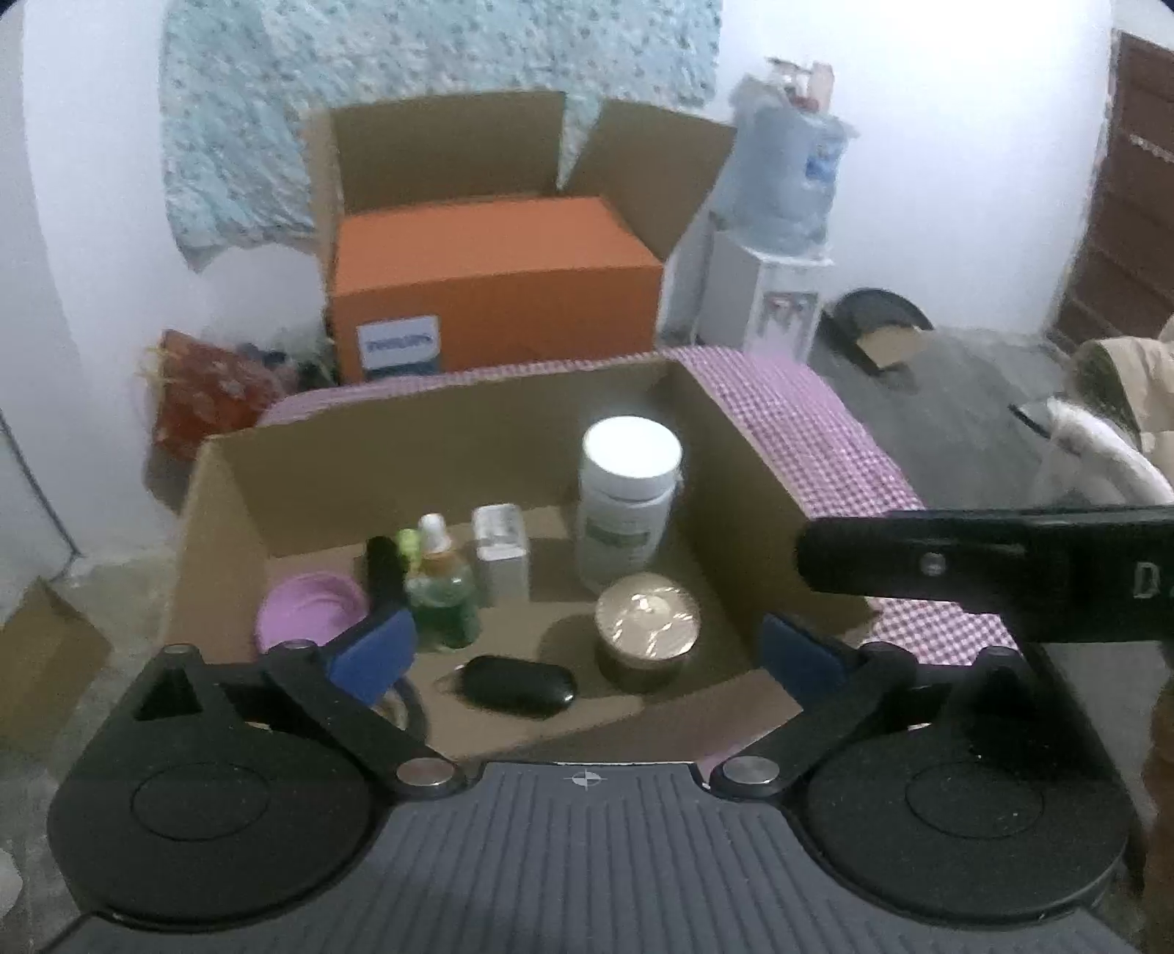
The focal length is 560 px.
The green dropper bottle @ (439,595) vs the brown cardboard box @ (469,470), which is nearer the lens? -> green dropper bottle
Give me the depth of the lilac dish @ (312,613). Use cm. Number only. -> 30.1
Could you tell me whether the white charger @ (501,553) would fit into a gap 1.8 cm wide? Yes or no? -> No.
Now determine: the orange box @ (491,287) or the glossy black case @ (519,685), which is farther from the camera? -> orange box
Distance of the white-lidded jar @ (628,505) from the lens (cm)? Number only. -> 28.0
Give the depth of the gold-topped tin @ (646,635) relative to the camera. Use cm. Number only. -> 27.4
